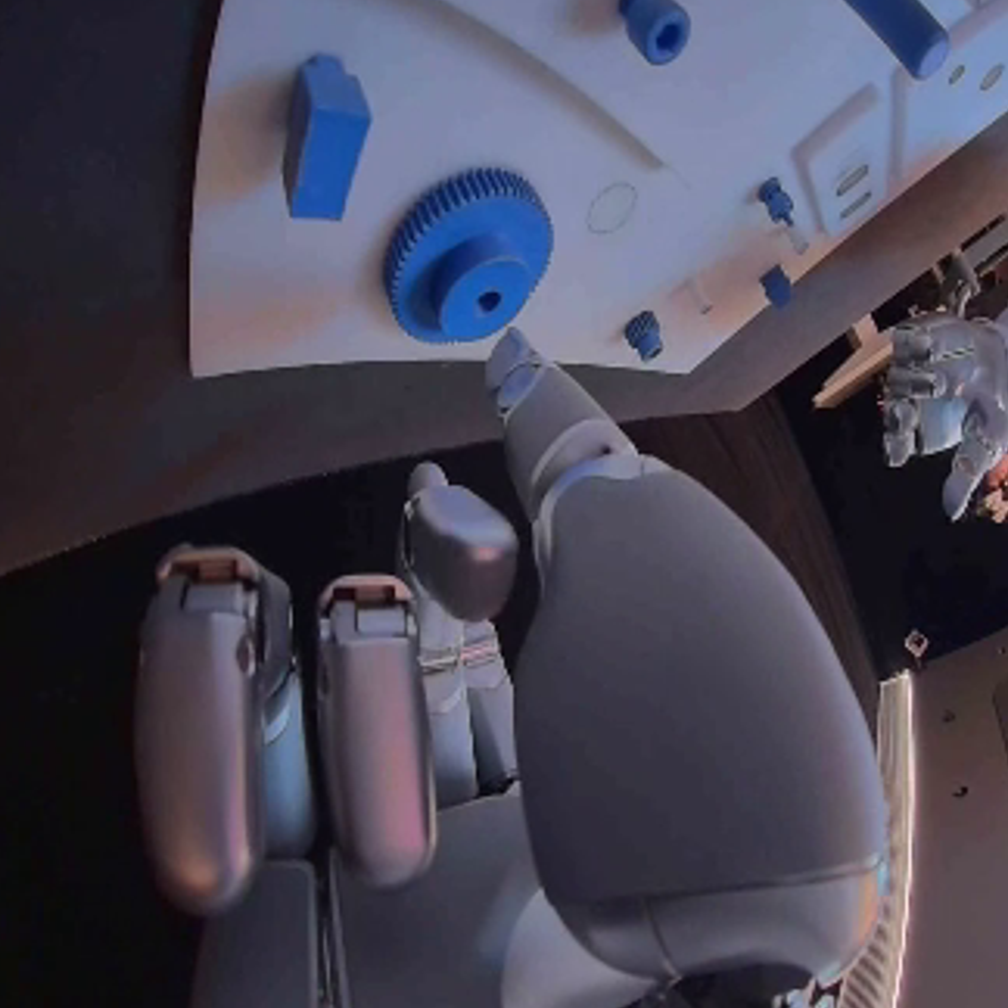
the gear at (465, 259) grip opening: 5.7 cm
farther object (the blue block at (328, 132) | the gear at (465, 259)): the gear
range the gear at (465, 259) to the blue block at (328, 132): 6.3 cm
